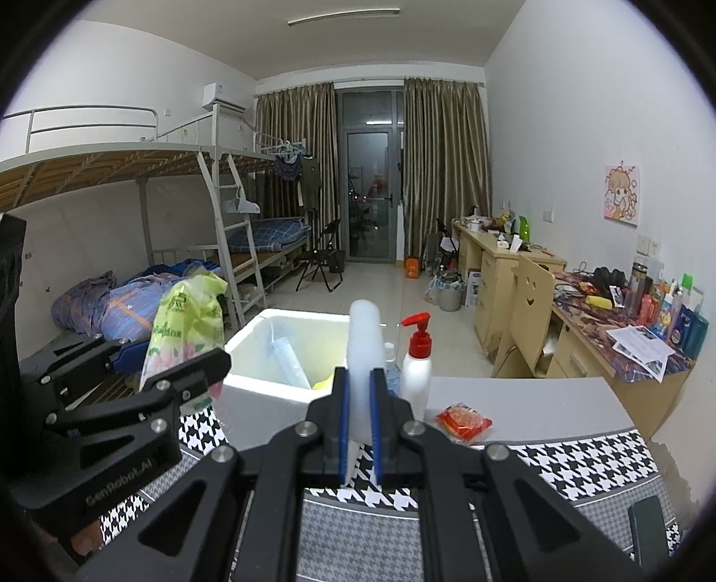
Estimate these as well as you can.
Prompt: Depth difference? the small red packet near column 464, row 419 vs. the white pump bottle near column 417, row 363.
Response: Approx. 5.4 cm.

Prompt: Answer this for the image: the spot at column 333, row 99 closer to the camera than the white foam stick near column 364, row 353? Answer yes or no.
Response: No.

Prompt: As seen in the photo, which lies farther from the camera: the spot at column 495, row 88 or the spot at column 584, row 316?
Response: The spot at column 495, row 88.

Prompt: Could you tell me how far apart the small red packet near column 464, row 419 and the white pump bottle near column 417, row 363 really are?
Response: Approx. 15.1 cm.

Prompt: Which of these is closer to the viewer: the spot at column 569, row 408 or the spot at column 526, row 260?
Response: The spot at column 569, row 408.

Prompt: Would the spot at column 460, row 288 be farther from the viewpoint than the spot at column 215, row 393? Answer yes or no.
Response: Yes.

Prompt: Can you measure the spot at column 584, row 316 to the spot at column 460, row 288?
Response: Approx. 174.4 cm.

